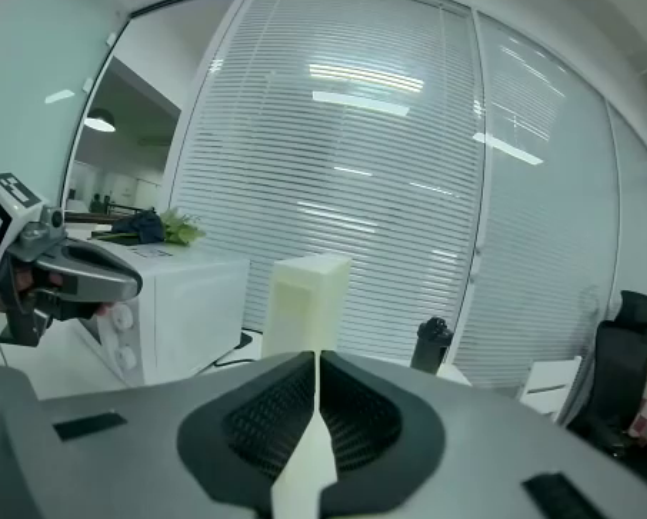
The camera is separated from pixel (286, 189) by 66.4 centimeters.
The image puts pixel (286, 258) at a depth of 67.9 centimeters.
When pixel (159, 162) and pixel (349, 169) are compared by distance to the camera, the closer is pixel (349, 169).
